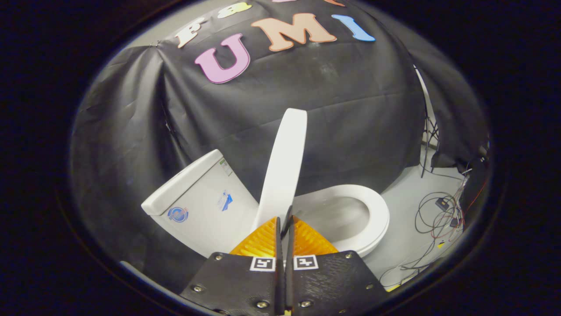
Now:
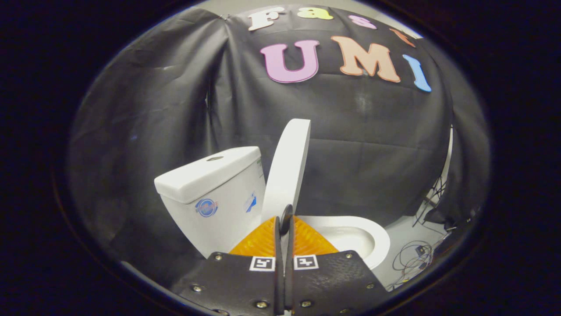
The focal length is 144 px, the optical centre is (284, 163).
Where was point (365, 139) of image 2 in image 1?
[324, 104]
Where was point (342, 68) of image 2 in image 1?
[271, 48]
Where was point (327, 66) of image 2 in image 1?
[257, 51]
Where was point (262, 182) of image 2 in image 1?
[234, 180]
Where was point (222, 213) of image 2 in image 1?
[195, 217]
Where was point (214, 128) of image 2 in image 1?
[182, 147]
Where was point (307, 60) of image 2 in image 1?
[237, 54]
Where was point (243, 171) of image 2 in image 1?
[204, 175]
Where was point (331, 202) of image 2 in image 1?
[321, 175]
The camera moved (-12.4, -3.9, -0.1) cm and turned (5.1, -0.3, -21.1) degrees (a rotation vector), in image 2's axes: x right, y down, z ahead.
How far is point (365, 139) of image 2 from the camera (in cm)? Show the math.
Match in image 1: (324, 104)
Lens distortion: too large to triangulate
Estimated depth ≈ 64.4 cm
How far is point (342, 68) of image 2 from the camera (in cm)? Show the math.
Match in image 1: (271, 48)
Lens distortion: too large to triangulate
Estimated depth ≈ 53.9 cm
